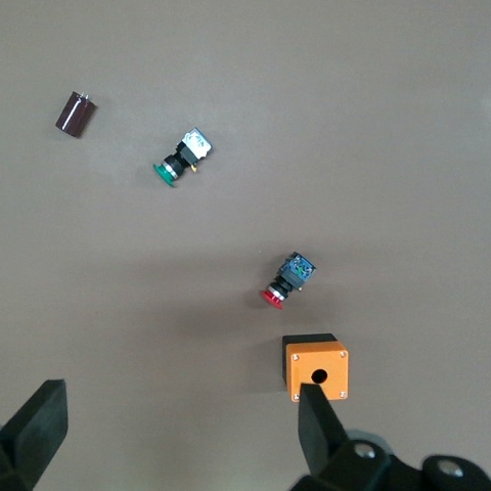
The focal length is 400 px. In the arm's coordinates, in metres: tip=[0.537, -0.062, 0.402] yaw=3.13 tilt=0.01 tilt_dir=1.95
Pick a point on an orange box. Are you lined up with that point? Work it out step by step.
Orange box: at (315, 358)
Spot straight below the gripper: (200, 252)
Offset right in the image ~ 0.154 m
Offset up in the image ~ -0.138 m
Image right, in the arm's axes = (cos(yaw), sin(yaw)) = (cos(3.13), sin(3.13)) = (-1.000, 0.012)
Image up, in the arm's axes = (-sin(yaw), cos(yaw)) = (-0.012, -1.000)
Move = offset right * image right + offset up * image up = 0.154 * (-1.000, 0.012) + (-0.138) * (-0.012, -1.000) = (-0.152, 0.140) m
Goal = tip + move = (0.537, -0.062) + (-0.152, 0.140) = (0.385, 0.078) m
Distance to move = sqrt((-0.152)**2 + 0.140**2) = 0.207 m
Lined up (within 0.02 m)? 0.207 >= 0.02, so no
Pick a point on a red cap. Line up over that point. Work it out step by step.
Red cap: at (269, 297)
Spot straight below the gripper: (200, 252)
Offset right in the image ~ 0.096 m
Offset up in the image ~ -0.061 m
Image right, in the arm's axes = (cos(yaw), sin(yaw)) = (cos(3.13), sin(3.13)) = (-1.000, 0.012)
Image up, in the arm's axes = (-sin(yaw), cos(yaw)) = (-0.012, -1.000)
Move = offset right * image right + offset up * image up = 0.096 * (-1.000, 0.012) + (-0.061) * (-0.012, -1.000) = (-0.095, 0.062) m
Goal = tip + move = (0.537, -0.062) + (-0.095, 0.062) = (0.442, 0.000) m
Distance to move = sqrt((-0.095)**2 + 0.062**2) = 0.113 m
Lined up already (within 0.02 m)? 0.113 >= 0.02, so no
